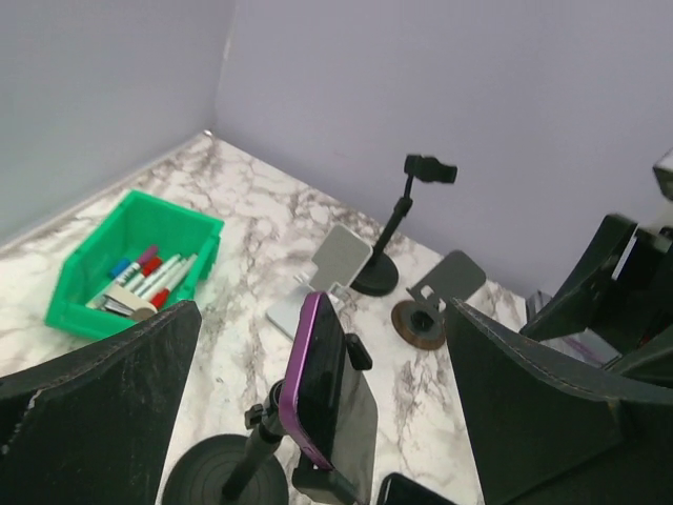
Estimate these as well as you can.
* **L/R of the phone stand at (213, 483) w.r.t. gripper:** left
* **distance, fingertips to the pale grey plastic stand at (342, 255):** 39 centimeters
* **camera depth of the phone stand at (213, 483):** 37 centimeters
